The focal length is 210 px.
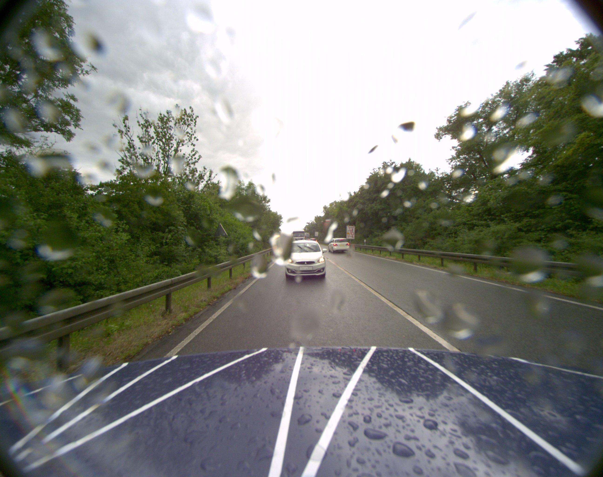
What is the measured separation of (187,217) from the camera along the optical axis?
1090cm

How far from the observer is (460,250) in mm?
11567

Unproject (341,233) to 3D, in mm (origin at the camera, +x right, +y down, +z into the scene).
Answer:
(8503, -1648, 46642)

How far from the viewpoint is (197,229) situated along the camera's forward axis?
11.5 metres

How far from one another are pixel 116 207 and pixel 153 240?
5.59ft

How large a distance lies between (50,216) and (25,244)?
6.88ft

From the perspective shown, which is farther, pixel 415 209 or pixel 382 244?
pixel 382 244

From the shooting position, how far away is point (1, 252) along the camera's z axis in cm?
336

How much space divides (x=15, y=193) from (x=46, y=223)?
0.85 m

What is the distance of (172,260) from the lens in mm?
9150

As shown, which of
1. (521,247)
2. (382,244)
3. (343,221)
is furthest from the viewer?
(343,221)

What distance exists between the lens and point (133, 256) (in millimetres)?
7029

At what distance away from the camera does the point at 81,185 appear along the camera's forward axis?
7.27m

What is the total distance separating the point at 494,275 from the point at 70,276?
42.1 ft

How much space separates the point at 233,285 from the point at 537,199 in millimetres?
13346

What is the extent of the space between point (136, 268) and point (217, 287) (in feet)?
8.12

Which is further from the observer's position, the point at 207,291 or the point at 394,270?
the point at 394,270

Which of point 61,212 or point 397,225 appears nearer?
point 61,212

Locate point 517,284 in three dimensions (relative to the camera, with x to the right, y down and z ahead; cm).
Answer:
(688, 139, 679)

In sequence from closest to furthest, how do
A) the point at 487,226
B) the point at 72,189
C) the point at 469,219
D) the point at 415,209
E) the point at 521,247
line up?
the point at 72,189, the point at 521,247, the point at 487,226, the point at 469,219, the point at 415,209

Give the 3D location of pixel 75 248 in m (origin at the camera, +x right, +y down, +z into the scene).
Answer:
(-4.74, 0.15, 4.42)

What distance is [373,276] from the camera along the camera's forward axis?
8.98 metres

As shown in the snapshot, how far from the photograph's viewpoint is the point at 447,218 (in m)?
14.6
